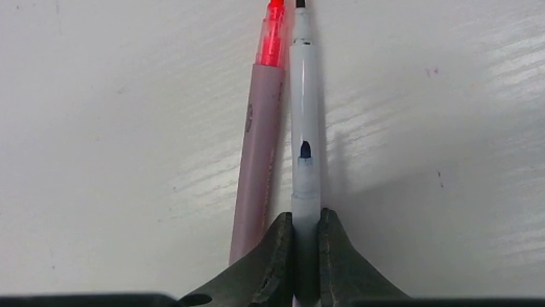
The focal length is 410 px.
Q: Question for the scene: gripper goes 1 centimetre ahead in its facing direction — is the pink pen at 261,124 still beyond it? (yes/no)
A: Yes.
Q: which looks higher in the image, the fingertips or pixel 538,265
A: The fingertips.
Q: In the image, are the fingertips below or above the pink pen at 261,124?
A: Below.
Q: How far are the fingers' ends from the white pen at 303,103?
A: 4 centimetres.
